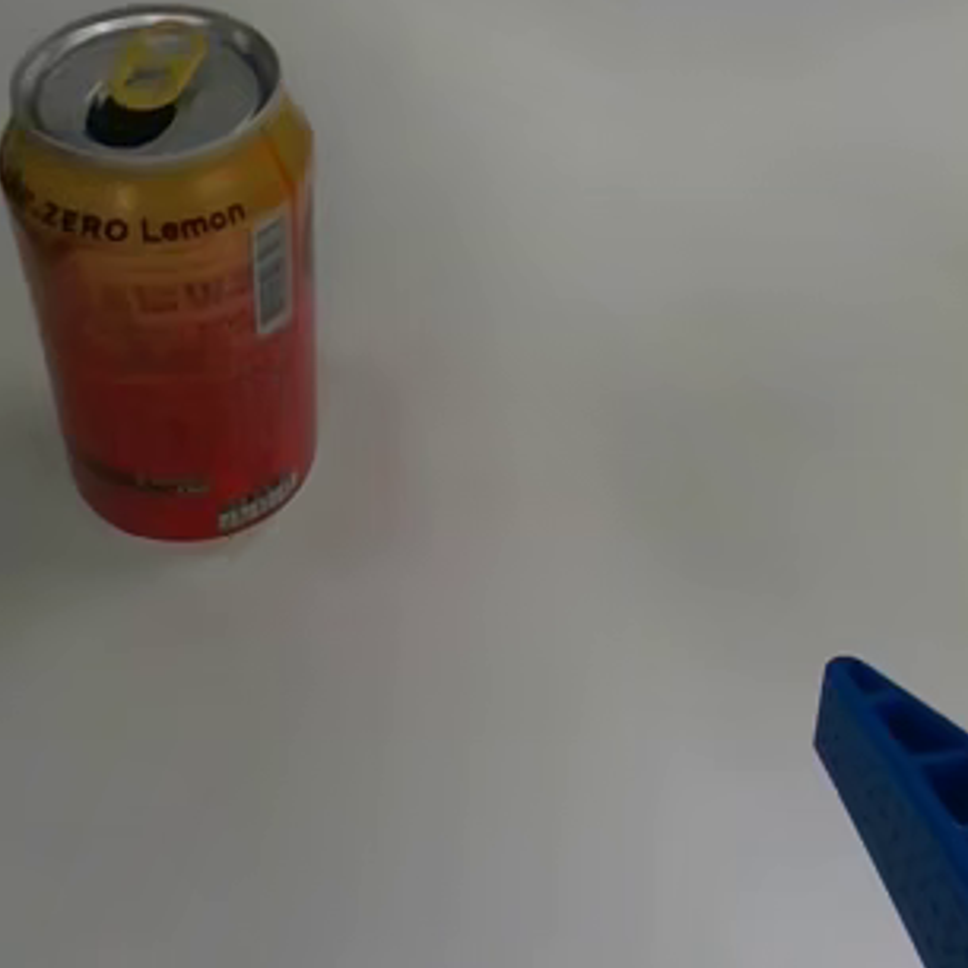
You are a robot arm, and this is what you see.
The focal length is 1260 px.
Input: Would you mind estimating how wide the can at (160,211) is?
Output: 6.0cm.
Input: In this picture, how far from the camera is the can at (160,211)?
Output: 23.9cm.
